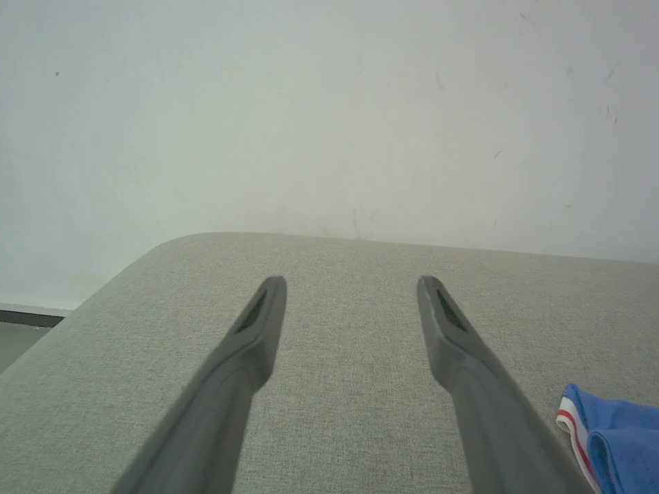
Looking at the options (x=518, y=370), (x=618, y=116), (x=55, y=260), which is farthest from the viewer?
(x=55, y=260)

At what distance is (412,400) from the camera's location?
240 mm

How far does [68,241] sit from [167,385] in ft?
2.408

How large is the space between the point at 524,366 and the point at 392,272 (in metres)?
0.187

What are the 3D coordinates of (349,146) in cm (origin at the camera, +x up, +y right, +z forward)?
(18.3, 3.7, 62.5)

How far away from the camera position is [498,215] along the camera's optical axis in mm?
634

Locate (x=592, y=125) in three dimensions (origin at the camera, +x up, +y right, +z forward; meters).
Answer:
(0.211, 0.451, 0.539)

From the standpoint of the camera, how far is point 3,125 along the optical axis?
2.345 ft

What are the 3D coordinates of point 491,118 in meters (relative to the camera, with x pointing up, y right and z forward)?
(0.223, 0.278, 0.564)

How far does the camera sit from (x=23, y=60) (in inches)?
25.74

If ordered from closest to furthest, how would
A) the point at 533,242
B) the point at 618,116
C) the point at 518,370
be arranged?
the point at 518,370
the point at 618,116
the point at 533,242

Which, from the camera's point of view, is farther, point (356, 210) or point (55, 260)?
point (55, 260)

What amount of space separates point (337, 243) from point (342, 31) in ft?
1.131

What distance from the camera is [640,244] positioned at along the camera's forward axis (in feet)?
1.997

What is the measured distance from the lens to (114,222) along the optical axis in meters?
0.774

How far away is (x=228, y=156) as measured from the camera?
668 millimetres

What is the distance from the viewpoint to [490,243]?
660 millimetres

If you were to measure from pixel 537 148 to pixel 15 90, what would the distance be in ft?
3.204

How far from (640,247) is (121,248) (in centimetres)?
111.4

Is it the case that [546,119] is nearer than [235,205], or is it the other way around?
[546,119]

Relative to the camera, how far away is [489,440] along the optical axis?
0.188ft

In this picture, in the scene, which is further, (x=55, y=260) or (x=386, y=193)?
(x=55, y=260)

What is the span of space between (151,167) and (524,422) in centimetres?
77.4
